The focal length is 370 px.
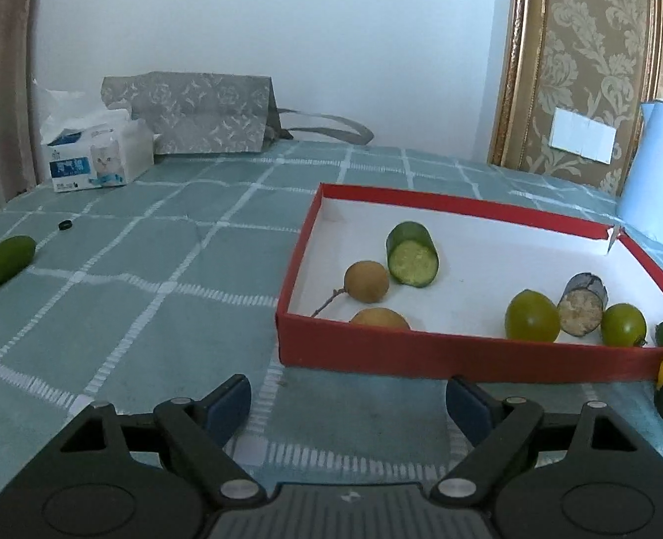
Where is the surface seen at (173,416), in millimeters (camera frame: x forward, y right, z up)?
(83, -41, -37)

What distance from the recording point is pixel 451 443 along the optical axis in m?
0.144

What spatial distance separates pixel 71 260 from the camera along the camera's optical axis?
0.842 feet

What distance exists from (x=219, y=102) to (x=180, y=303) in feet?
1.257

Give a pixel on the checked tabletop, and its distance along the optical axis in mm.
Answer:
(155, 309), 213 mm

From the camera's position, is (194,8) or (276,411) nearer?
(276,411)

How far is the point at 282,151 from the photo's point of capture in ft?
1.807

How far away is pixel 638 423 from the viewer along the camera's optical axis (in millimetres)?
143

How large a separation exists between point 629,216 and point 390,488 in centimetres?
63.1

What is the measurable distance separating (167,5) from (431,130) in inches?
27.25

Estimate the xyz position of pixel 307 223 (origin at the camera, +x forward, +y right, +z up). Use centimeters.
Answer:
(25.8, -1.7, 3.2)

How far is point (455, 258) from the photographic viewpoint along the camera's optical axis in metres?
0.284

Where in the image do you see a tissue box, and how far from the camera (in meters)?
(101, 158), 0.384 meters

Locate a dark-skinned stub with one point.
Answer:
[582,304]

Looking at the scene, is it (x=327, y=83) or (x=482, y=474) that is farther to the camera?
(x=327, y=83)

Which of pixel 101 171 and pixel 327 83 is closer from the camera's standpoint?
pixel 101 171

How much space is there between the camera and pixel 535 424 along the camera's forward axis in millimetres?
76

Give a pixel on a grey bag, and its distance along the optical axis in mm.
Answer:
[200,113], 493 mm

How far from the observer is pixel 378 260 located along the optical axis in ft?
0.898

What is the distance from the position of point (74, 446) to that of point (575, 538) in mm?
109

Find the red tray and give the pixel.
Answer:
(452, 353)

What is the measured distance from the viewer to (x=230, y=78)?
467 mm
